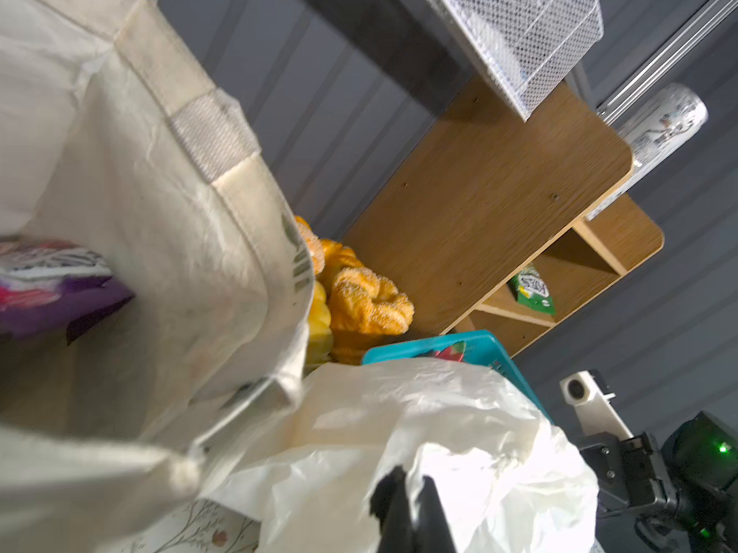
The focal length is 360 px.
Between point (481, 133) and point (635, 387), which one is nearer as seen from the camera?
point (481, 133)

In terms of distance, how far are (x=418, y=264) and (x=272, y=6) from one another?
1.050 ft

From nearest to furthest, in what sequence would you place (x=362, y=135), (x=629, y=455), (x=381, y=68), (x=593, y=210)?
(x=629, y=455) → (x=593, y=210) → (x=381, y=68) → (x=362, y=135)

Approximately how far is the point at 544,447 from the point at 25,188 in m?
0.35

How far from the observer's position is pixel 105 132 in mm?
225

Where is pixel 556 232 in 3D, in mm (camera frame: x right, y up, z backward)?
(215, 46, -389)

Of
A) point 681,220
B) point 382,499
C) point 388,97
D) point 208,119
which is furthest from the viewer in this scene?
point 681,220

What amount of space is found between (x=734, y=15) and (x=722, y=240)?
377mm

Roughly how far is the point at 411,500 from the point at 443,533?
0.45 inches

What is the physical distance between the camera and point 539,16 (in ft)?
1.03

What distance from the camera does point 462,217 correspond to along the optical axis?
1.587 ft

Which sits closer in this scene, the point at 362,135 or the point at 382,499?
the point at 382,499

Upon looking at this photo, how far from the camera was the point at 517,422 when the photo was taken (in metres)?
0.18

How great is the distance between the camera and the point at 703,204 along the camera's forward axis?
22.96 inches

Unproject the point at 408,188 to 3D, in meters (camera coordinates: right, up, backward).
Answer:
(0.065, 0.127, -0.565)

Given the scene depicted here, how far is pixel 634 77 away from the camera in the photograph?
651 millimetres

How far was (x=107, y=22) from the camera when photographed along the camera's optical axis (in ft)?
0.65

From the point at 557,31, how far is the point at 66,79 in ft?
1.24

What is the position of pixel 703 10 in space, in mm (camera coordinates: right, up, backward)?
(599, 446, -590)

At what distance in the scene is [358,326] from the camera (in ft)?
1.45

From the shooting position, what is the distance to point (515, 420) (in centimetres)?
18.6

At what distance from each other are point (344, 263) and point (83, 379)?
13.84 inches

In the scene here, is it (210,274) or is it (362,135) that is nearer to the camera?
(210,274)
